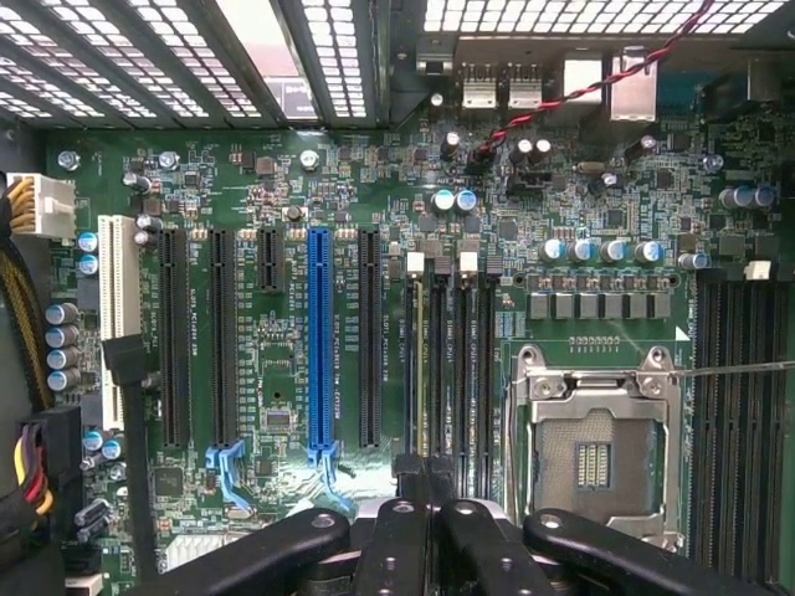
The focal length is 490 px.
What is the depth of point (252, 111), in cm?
18.5
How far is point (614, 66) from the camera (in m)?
0.177
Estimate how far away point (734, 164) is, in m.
0.208
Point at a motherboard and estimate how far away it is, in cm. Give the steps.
Position in the image: (349, 301)
Edge pixels: (61, 359), (780, 338)
Span in pixels = sqrt((780 - 61)**2 + (359 - 338)**2) = 719 px
Real span ~ 30.5 cm
Depth = focal length * real span / span in pixels = 490 * 30.5 / 719 = 20.8 cm
